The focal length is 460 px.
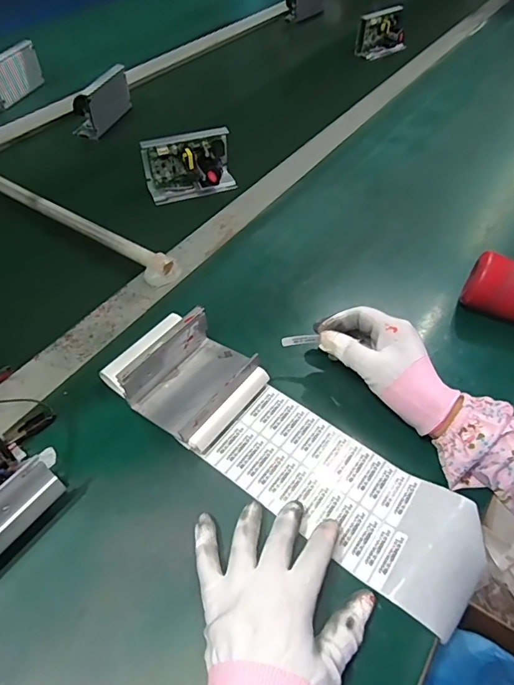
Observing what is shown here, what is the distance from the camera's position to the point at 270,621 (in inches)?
11.67

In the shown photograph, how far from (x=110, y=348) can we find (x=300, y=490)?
253mm

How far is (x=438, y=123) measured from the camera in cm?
86.9

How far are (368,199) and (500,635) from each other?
722 millimetres

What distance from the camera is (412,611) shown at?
13.56 inches

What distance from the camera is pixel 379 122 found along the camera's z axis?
0.875 meters

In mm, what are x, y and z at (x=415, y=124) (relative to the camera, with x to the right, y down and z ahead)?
(299, -413, 871)

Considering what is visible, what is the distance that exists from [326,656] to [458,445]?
0.193 m

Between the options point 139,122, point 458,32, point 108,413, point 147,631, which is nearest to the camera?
point 147,631

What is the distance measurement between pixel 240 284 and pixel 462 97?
0.709m

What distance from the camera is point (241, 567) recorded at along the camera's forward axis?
34.0 cm

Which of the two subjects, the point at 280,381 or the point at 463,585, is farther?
the point at 280,381

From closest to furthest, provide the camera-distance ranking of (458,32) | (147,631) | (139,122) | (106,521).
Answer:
(147,631)
(106,521)
(139,122)
(458,32)

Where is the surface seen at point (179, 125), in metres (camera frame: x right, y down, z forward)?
(-0.164, -0.460, 0.975)

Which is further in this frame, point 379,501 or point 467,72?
point 467,72

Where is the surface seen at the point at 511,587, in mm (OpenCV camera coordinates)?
(494, 477, 896)

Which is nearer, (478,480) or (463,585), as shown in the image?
(463,585)

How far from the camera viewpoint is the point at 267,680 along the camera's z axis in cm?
27.3

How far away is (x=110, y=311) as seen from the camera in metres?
0.535

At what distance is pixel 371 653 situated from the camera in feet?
1.081

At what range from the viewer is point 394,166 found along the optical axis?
0.720 metres

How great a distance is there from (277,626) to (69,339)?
360mm

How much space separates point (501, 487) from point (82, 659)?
1.149 ft
